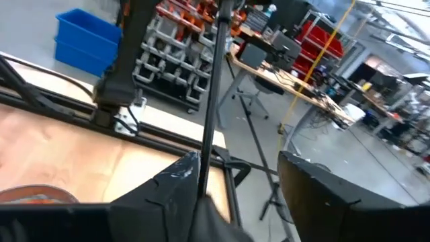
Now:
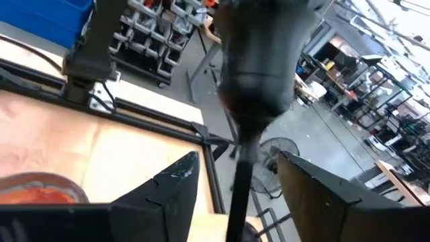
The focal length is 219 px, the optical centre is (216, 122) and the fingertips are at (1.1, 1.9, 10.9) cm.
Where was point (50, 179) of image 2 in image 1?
[53, 193]
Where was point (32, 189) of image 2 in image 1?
[36, 200]
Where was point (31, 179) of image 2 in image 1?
[37, 192]
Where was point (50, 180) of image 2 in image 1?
[53, 194]
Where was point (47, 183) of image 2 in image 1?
[51, 197]
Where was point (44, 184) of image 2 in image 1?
[48, 198]
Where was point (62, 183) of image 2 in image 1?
[65, 197]
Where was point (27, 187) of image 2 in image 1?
[34, 199]
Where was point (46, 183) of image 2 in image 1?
[50, 196]
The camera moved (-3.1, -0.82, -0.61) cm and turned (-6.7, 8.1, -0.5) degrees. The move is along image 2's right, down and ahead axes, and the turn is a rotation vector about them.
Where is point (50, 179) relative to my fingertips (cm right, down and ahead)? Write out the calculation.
Match in image 1: (53, 193)
Lens distortion: small
Corrected for the turn = (53, 193) rotated by (6.7, -8.1, 0.5) degrees = (5, 171)
Parallax in x = 5 − 50 = -45 px
Pixels from centre = 5 − 216 = -211 px
Depth = (focal length × move right − pixels from centre × move ahead) ÷ parallax = (219 × (-3.1) − (-211) × (-0.61)) ÷ (-45) = (-678.9 − 128.71) ÷ (-45) = -807.61 ÷ (-45) = 17.9 cm
Right of the camera ≈ -13.7 cm
Down from the camera ≈ 4.8 cm
Offset = (right, down, depth) − fingertips = (-13.7, 4.8, 17.9) − (1.1, 1.9, 10.9) = (-14.8, 2.9, 7.0) cm
Between the fingers? no
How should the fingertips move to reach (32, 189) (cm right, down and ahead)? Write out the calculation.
Match in image 1: (36, 200)
Lens distortion: small
Corrected for the turn = (36, 200) rotated by (6.7, -8.1, 0.5) degrees = (-15, 179)
Parallax in x = -15 − 32 = -47 px
Pixels from centre = -15 − 216 = -231 px
Depth = (focal length × move right − pixels from centre × move ahead) ÷ parallax = (219 × (-3.1) − (-231) × (-0.61)) ÷ (-47) = (-678.9 − 140.91) ÷ (-47) = -819.81 ÷ (-47) = 17.4 cm
Right of the camera ≈ -14.8 cm
Down from the camera ≈ 5.4 cm
Offset = (right, down, depth) − fingertips = (-14.8, 5.4, 17.4) − (1.1, 1.9, 10.9) = (-15.9, 3.5, 6.5) cm
Between the fingers? no
